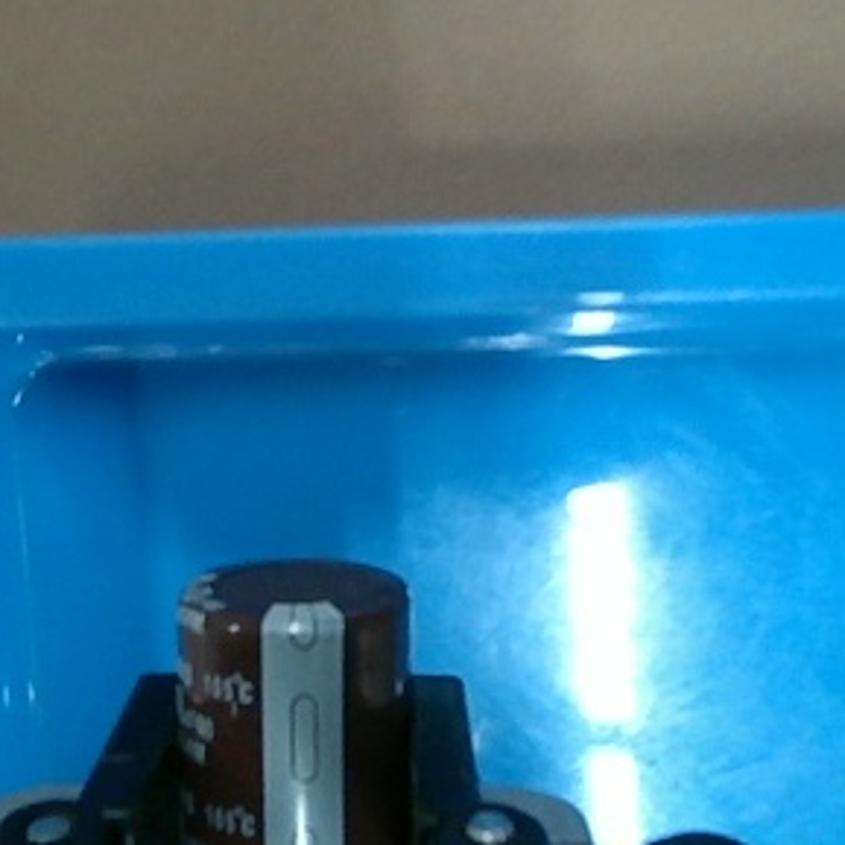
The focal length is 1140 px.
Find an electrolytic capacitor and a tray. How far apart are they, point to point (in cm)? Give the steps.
Electrolytic capacitor: at (288, 641), depth ≈ 12.9 cm
Tray: at (299, 276), depth ≈ 16.7 cm
Difference across the image ≈ 4.4 cm
Depth difference = 16.7 - 12.9 = 3.8 cm
Distance = sqrt(difference across the image^2 + depth difference^2) = sqrt(4.4^2 + 3.8^2) = 5.8 cm
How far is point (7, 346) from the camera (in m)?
0.18
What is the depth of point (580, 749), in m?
0.21
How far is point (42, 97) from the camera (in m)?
0.20
